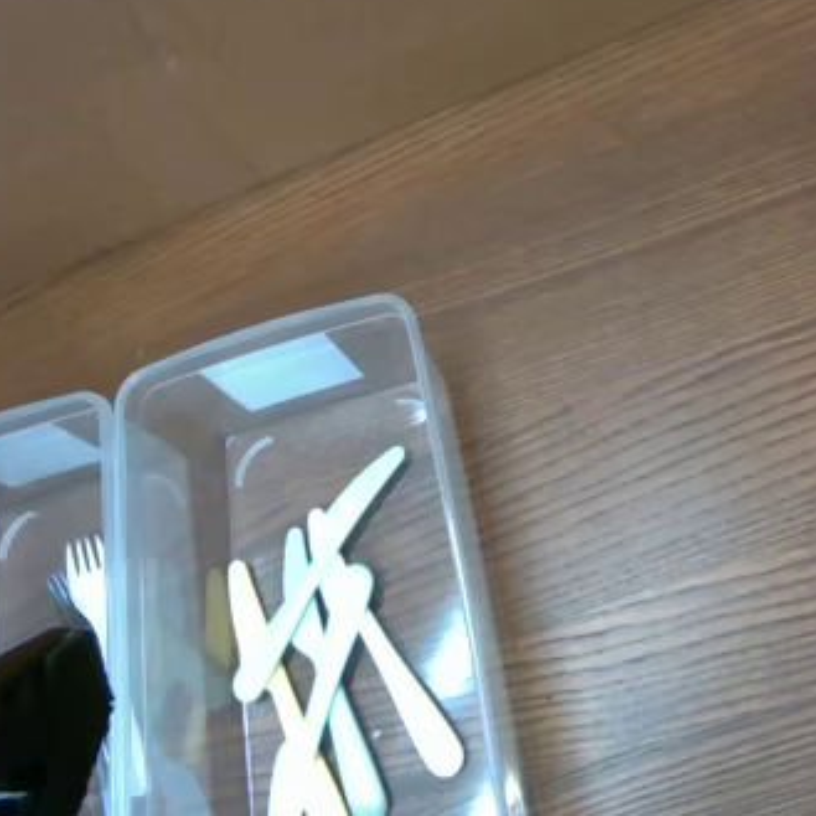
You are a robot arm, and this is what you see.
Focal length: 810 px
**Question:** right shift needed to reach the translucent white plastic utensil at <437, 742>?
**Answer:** No.

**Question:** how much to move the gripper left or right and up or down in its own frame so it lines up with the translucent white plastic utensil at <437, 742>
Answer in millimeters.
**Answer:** Left 23 mm, down 295 mm.

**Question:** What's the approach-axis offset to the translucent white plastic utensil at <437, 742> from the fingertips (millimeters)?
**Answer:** 239 mm.

